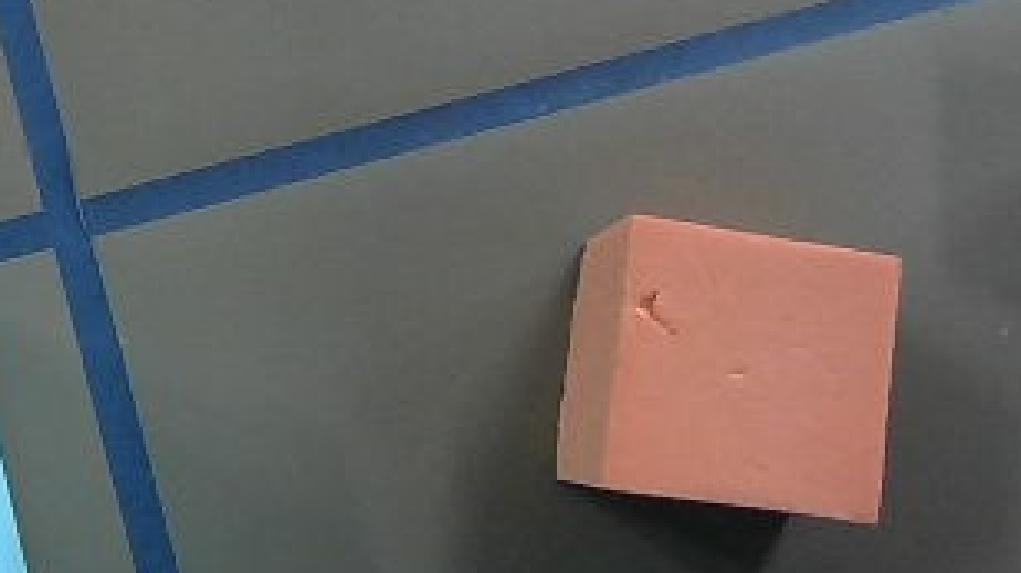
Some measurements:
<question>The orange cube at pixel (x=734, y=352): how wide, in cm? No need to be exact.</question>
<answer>7 cm</answer>
